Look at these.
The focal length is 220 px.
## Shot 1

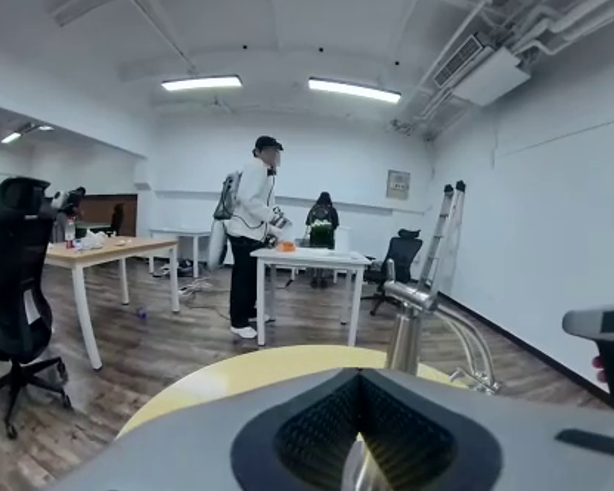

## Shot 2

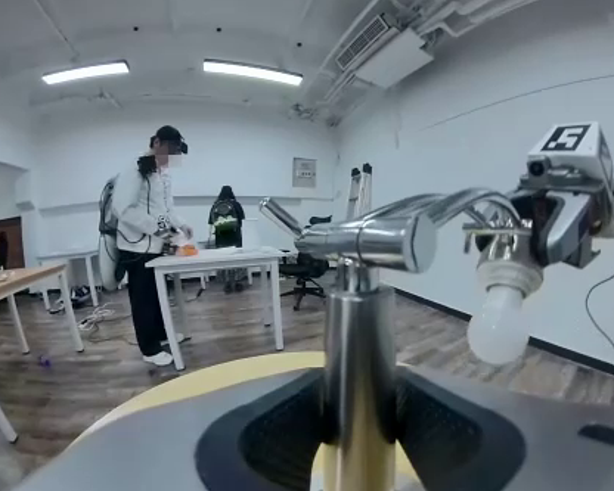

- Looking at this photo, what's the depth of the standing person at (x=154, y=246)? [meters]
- 1.45m
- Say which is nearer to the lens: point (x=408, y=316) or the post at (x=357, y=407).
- the post at (x=357, y=407)
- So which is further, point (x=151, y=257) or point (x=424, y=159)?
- point (x=424, y=159)
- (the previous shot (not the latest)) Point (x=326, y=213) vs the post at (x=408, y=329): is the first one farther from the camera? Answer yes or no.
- yes
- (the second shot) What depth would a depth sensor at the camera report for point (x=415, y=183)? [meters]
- 2.50m
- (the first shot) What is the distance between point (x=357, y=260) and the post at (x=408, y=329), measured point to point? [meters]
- 1.60m
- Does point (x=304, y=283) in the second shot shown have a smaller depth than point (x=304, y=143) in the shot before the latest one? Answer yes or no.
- yes
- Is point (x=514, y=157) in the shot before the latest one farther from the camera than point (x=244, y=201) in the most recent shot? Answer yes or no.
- no
